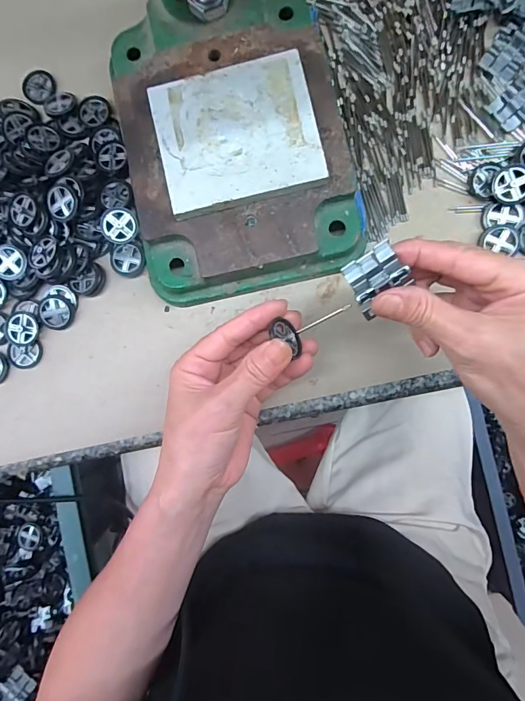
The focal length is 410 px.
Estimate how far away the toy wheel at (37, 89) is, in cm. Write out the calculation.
Edges: (39, 69), (39, 105)
True size ≈ 3.0 cm
Size in pixels = 105 - 69 = 36 px
Depth = focal length · true size / size in pixels = 410 · 3.0 / 36 = 34.2 cm
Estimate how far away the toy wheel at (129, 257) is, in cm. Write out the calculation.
Edges: (129, 242), (129, 278)
True size ≈ 2.9 cm
Size in pixels = 278 - 242 = 36 px
Depth = focal length · true size / size in pixels = 410 · 2.9 / 36 = 33.0 cm
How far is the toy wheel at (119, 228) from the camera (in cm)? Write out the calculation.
Edges: (100, 225), (138, 225)
True size ≈ 3.0 cm
Size in pixels = 138 - 100 = 38 px
Depth = focal length · true size / size in pixels = 410 · 3.0 / 38 = 32.4 cm
